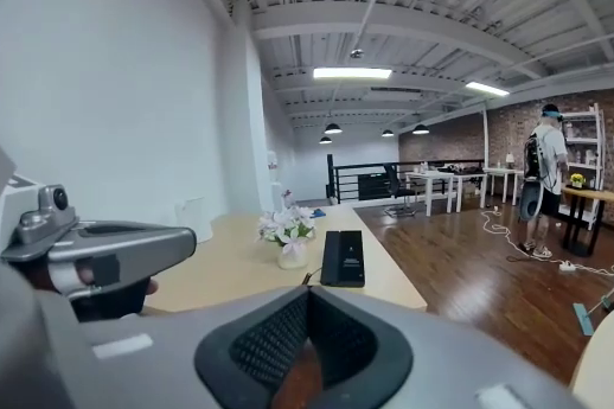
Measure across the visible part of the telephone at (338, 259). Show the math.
True size ≈ 11.4 cm
Edge pixels: (323, 259), (363, 259)
Size in the image = 363 − 323 = 40 px
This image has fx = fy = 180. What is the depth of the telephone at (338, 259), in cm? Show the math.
Distance from the camera = focal length × true size / size in the image = 180 × 11.4 / 40 = 51.3 cm
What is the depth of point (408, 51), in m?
2.365
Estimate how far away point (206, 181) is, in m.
1.195
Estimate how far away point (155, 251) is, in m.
0.090
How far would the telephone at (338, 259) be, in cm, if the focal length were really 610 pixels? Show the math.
Distance from the camera = focal length × true size / size in the image = 610 × 11.4 / 40 = 173.8 cm
